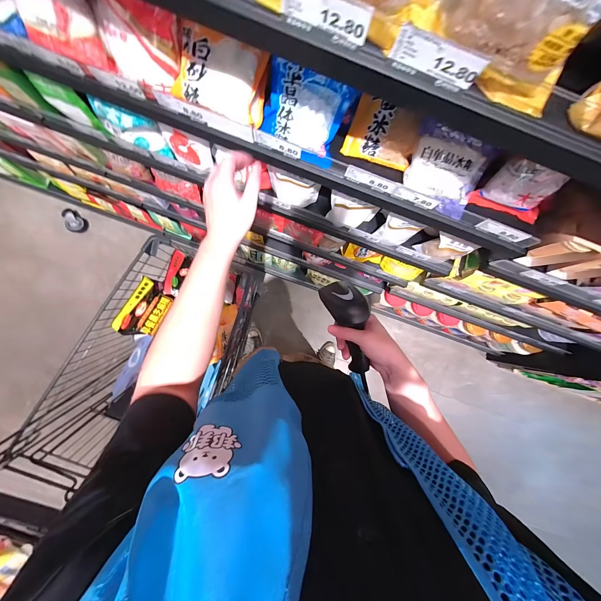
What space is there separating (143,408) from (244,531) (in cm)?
19.1

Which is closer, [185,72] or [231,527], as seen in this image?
[231,527]

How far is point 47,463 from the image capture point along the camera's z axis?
2.123ft

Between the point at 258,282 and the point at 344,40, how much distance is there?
128.6 cm

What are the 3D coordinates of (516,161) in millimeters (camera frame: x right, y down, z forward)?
(366, -235, 431)

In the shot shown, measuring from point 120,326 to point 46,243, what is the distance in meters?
1.082

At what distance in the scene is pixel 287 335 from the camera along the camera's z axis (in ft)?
4.943

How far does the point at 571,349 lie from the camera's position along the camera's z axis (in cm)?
109.2

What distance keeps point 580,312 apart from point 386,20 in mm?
843

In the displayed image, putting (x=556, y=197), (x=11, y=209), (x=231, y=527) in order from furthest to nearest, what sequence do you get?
(x=11, y=209) > (x=556, y=197) > (x=231, y=527)

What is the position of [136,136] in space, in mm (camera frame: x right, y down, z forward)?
(-394, -395, 612)

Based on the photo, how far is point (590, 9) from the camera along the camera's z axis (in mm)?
203

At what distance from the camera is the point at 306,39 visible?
0.915 ft

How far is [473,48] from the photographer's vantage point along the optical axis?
0.245 metres

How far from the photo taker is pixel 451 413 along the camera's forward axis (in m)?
1.687

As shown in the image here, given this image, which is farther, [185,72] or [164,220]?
[164,220]

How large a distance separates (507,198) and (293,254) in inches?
31.24

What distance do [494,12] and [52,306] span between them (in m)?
1.859

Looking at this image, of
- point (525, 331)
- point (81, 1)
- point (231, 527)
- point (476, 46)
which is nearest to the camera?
point (231, 527)

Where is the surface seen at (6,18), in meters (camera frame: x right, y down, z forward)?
(-0.469, -0.449, 0.406)

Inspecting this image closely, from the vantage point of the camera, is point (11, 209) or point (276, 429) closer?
point (276, 429)

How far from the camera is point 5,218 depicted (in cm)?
133.9

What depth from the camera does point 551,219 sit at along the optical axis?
513 mm
